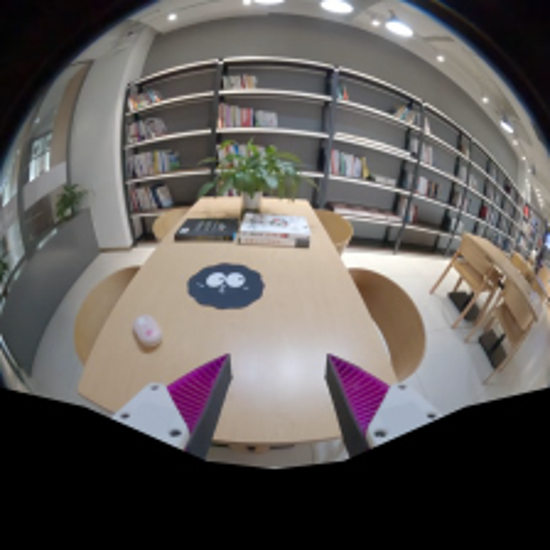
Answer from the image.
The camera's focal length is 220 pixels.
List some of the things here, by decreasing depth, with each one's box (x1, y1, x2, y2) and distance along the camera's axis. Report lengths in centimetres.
white book: [155, 184, 174, 206]; 210.2 cm
wooden chair: [314, 209, 354, 255]; 117.1 cm
wooden chair: [152, 206, 189, 241]; 110.3 cm
white book: [238, 214, 309, 238]; 83.1 cm
black book: [174, 219, 238, 241]; 81.9 cm
wooden chair: [349, 268, 425, 381]; 65.4 cm
dark blue mouse pad: [189, 263, 265, 309]; 58.9 cm
wooden table: [79, 196, 395, 447]; 44.0 cm
white computer mouse: [133, 314, 162, 346]; 39.7 cm

